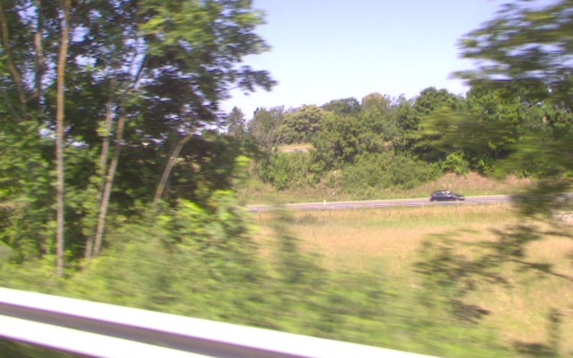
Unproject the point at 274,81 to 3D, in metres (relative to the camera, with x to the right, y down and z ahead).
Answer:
(-0.29, -2.38, 15.70)

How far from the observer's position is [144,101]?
589 inches

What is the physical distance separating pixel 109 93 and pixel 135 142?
2.55m

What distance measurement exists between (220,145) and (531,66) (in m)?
8.61

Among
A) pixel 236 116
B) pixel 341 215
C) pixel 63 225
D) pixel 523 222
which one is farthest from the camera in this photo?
pixel 341 215

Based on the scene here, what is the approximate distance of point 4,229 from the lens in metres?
20.0

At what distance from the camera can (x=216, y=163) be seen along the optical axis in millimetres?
15200

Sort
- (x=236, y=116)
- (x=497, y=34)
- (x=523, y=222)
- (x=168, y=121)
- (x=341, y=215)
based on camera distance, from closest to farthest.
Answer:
(x=497, y=34) → (x=523, y=222) → (x=168, y=121) → (x=236, y=116) → (x=341, y=215)

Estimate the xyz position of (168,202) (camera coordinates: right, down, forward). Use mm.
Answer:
(-2559, 491, 13729)

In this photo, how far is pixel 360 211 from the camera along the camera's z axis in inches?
2838

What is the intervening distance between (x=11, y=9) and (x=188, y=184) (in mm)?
5216

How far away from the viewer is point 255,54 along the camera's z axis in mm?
14696

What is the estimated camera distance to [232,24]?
13.4m

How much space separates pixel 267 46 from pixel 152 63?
8.99ft

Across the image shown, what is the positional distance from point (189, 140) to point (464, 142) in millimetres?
7168

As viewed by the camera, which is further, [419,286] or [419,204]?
[419,204]

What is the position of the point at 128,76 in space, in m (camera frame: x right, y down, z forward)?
(-3.93, -2.47, 15.63)

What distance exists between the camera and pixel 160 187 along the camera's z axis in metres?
14.2

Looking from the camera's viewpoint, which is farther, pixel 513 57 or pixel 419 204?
pixel 419 204

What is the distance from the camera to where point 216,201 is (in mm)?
13765

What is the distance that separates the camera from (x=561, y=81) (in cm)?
889

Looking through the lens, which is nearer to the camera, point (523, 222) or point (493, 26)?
point (493, 26)

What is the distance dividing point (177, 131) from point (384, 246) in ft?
121
